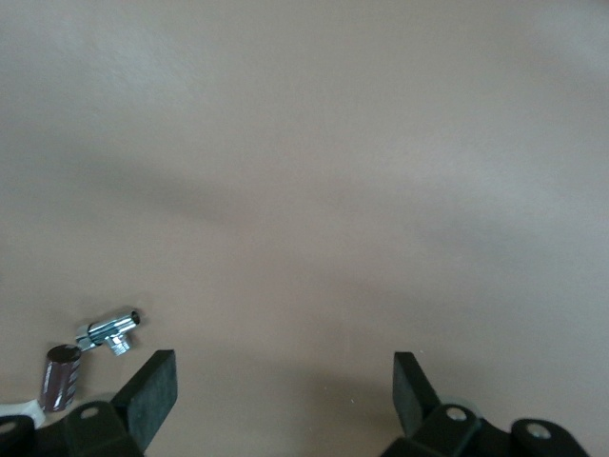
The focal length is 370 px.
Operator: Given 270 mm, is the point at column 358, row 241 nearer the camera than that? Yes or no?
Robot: no
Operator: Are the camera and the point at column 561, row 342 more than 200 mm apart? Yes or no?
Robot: yes
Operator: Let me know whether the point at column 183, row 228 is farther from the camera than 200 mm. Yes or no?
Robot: yes
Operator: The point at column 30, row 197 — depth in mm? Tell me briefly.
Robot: Roughly 341 mm from the viewpoint.
